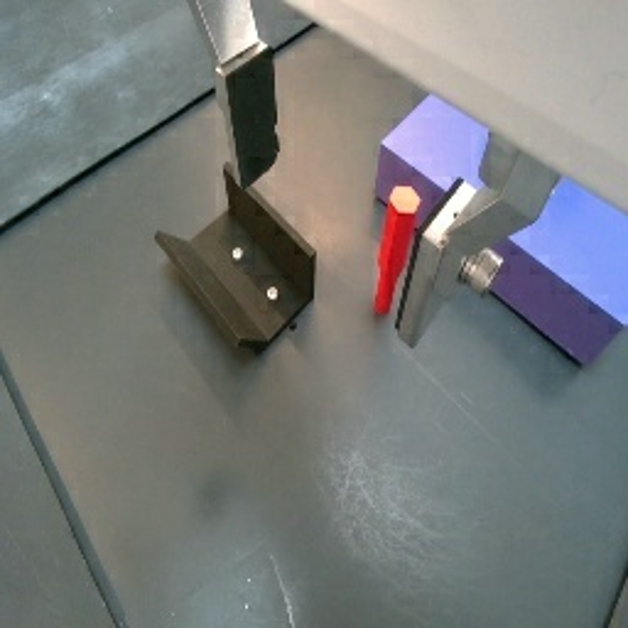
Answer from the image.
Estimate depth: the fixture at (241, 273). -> Its depth is about 358 millimeters.
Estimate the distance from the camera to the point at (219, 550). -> The depth is 263 millimeters.
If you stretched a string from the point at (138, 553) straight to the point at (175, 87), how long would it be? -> 391 millimeters
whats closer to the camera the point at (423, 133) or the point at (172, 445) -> The closer one is the point at (172, 445).
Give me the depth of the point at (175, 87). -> Around 464 millimeters.
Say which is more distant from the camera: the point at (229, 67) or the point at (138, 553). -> The point at (138, 553) is the more distant one.
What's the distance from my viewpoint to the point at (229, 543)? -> I'd say 265 millimeters.
